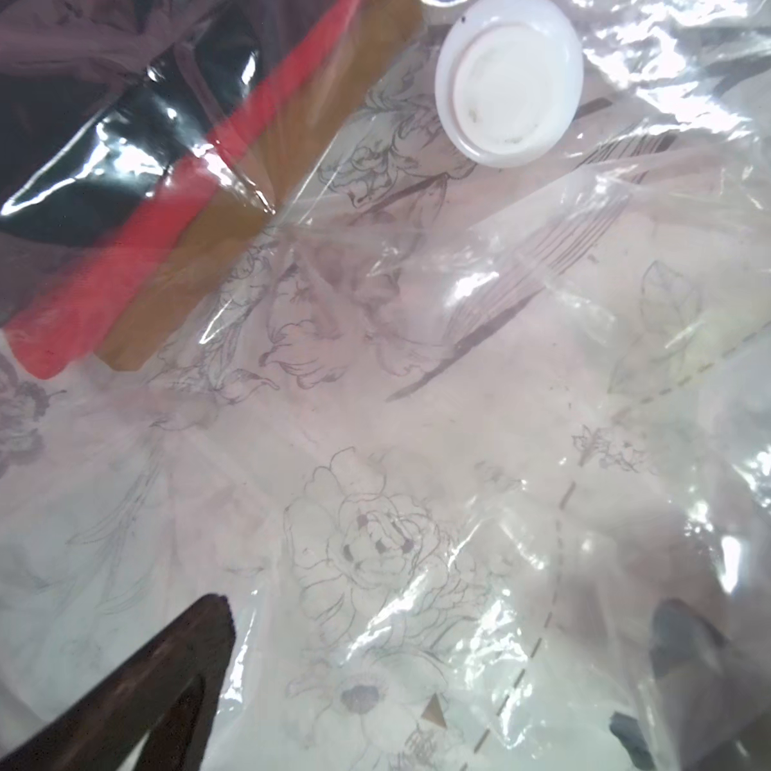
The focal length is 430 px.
If the gripper moves 0.1 m in the direction it points, is it still short of the folded mustard brown trousers near (161, 288), or not?
(A) No
(B) Yes
B
Left or right of the gripper: the folded mustard brown trousers near (161, 288)?
(A) right
(B) left
B
